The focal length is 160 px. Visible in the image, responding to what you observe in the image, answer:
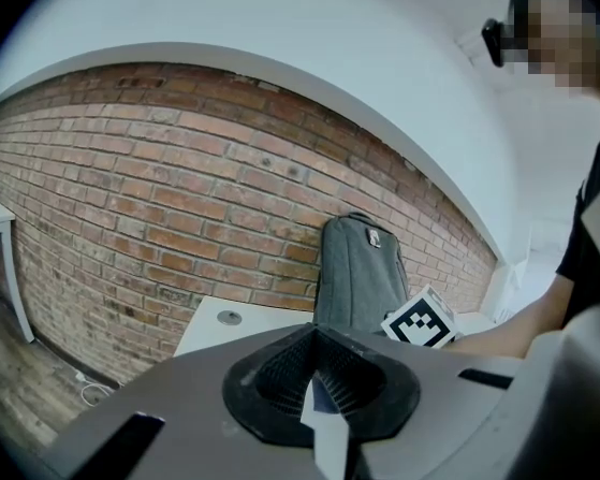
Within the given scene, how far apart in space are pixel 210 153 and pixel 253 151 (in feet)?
0.401

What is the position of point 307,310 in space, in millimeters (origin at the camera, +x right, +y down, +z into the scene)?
(25, 255, 550)

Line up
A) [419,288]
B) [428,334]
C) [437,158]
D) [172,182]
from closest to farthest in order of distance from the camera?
[428,334], [172,182], [437,158], [419,288]

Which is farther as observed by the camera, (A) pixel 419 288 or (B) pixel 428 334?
(A) pixel 419 288

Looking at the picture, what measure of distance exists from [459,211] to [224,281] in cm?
126.2

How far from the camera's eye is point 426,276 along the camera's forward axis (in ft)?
2.325

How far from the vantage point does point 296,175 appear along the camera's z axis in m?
0.471

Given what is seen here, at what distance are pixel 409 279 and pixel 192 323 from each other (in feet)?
2.828

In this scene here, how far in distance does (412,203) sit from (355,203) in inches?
12.04

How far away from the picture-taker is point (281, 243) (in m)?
0.491

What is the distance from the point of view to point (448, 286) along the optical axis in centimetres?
79.9

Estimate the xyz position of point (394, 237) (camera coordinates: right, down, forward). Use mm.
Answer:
(319, -9, 496)

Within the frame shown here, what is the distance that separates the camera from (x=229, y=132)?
402 millimetres

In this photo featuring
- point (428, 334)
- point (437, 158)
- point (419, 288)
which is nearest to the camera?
point (428, 334)

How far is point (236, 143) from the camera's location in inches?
16.27

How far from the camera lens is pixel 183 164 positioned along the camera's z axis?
385 mm

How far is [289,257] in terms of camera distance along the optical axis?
50.3 cm

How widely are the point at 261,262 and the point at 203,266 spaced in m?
0.176

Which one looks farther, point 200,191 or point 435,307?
point 200,191

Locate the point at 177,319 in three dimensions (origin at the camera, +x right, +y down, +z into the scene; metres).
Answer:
(-0.414, 0.260, 0.439)

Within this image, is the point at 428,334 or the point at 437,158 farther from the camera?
the point at 437,158

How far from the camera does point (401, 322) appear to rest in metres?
0.149

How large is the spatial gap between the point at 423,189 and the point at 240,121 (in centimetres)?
77.2
